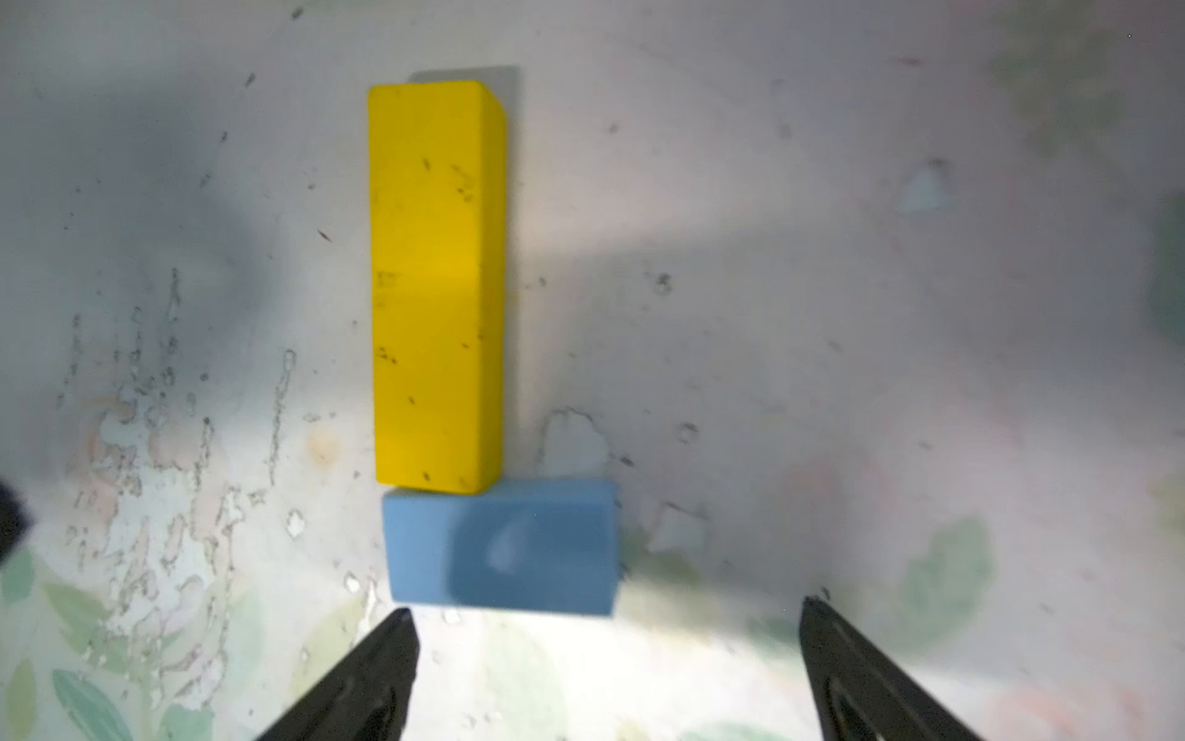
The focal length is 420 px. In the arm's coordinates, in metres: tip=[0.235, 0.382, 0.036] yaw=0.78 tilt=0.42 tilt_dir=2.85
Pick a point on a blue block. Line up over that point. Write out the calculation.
Blue block: at (516, 546)
Spot straight below the gripper: (601, 607)
Offset right in the image ≈ -0.021 m
Offset up in the image ≈ 0.012 m
Image right, in the arm's axes = (cos(yaw), sin(yaw)) = (cos(0.78), sin(0.78)) = (0.711, 0.703)
Image up, in the arm's axes = (-sin(yaw), cos(yaw)) = (-0.703, 0.711)
Move = offset right × image right + offset up × image up = -0.021 × (0.711, 0.703) + 0.012 × (-0.703, 0.711) = (-0.023, -0.006) m
Goal = tip + move = (0.235, 0.382) + (-0.023, -0.006) = (0.212, 0.376) m
Distance to move = √((-0.023)² + (-0.006)²) = 0.024 m
Lined up to begin with (within 0.02 m)? 0.024 ≥ 0.02, so no
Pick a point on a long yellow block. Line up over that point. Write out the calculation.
Long yellow block: at (438, 127)
Spot straight below the gripper: (601, 607)
Offset right in the image ≈ -0.038 m
Offset up in the image ≈ 0.104 m
Image right, in the arm's axes = (cos(yaw), sin(yaw)) = (cos(0.78), sin(0.78)) = (0.711, 0.703)
Image up, in the arm's axes = (-sin(yaw), cos(yaw)) = (-0.703, 0.711)
Move = offset right × image right + offset up × image up = -0.038 × (0.711, 0.703) + 0.104 × (-0.703, 0.711) = (-0.100, 0.047) m
Goal = tip + move = (0.235, 0.382) + (-0.100, 0.047) = (0.135, 0.429) m
Distance to move = √((-0.100)² + 0.047²) = 0.110 m
Lined up to begin with (within 0.02 m)? 0.110 ≥ 0.02, so no
